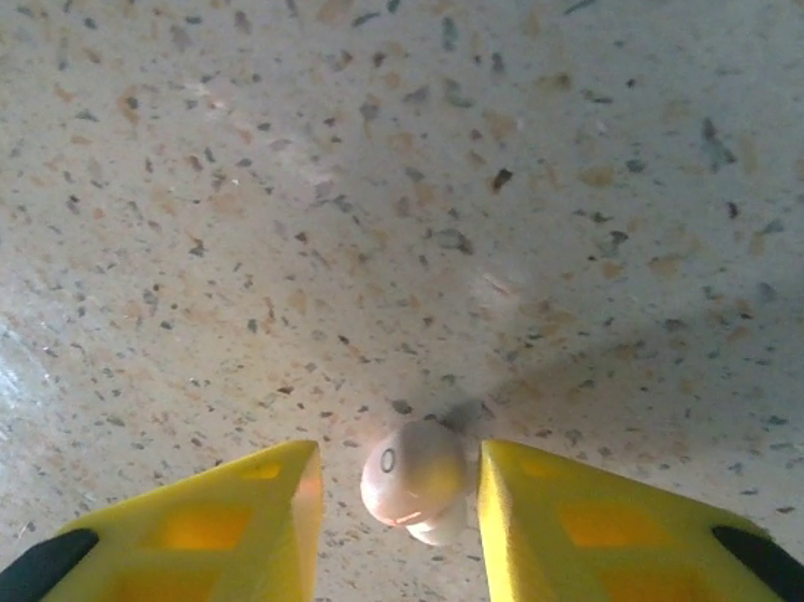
Query: width of the loose earbud? Measure in metres. No need to be exact. Digits only.
Result: 0.02
Query: Depth of the loose earbud from the viewer? Measure in metres. No need to be exact. Digits only.
Result: 0.10
